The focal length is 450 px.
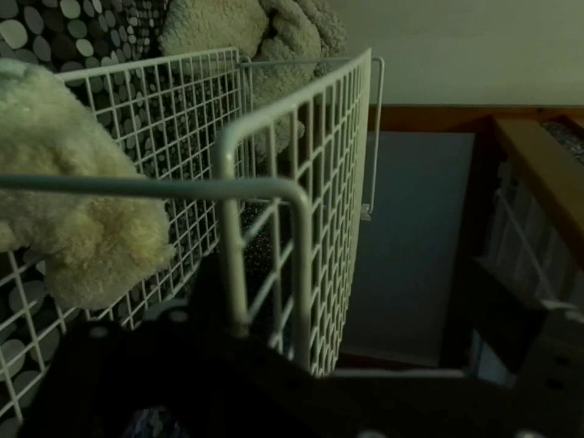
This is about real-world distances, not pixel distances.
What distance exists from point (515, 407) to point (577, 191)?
0.79 meters

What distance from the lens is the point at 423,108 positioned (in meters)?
1.29

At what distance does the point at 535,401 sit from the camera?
8.1cm

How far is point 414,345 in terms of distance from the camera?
1594 mm

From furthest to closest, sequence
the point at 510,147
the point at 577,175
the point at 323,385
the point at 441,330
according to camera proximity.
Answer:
1. the point at 441,330
2. the point at 510,147
3. the point at 577,175
4. the point at 323,385

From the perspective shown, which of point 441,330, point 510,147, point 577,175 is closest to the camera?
point 577,175

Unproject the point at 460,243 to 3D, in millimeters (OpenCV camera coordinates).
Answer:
(507, 73, 1398)

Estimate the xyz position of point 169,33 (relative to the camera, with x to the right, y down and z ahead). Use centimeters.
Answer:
(-20.0, -30.3, 71.4)

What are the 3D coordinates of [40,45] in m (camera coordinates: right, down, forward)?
(-0.271, -0.188, 0.462)

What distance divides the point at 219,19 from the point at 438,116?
73.7 cm

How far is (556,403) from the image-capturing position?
8.2 centimetres

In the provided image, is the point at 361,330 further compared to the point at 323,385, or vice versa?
the point at 361,330

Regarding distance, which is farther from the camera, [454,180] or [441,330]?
[441,330]

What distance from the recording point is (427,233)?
4.691ft

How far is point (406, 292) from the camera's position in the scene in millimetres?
1529

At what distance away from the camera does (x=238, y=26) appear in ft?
2.72

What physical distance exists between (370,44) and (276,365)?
4.404 feet

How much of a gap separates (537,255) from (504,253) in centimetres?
20.9

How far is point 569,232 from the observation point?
0.66 m

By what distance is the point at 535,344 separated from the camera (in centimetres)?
10.1

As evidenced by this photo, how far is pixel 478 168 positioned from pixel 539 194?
53.0cm

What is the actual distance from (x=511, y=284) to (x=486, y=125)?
4.113 ft

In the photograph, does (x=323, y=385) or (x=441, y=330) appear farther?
(x=441, y=330)
